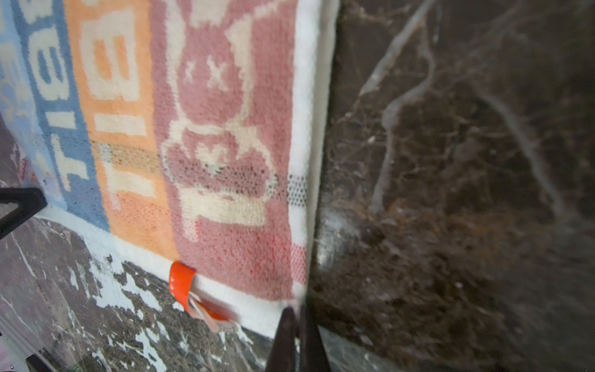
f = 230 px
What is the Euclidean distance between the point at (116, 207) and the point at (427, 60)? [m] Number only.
0.158
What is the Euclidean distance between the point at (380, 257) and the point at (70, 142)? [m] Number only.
0.172
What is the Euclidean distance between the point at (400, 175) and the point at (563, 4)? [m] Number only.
0.046
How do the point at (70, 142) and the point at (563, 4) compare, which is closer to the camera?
point at (563, 4)
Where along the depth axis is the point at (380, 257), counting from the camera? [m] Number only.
0.079
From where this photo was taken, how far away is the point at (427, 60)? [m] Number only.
0.061
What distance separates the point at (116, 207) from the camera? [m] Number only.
0.129
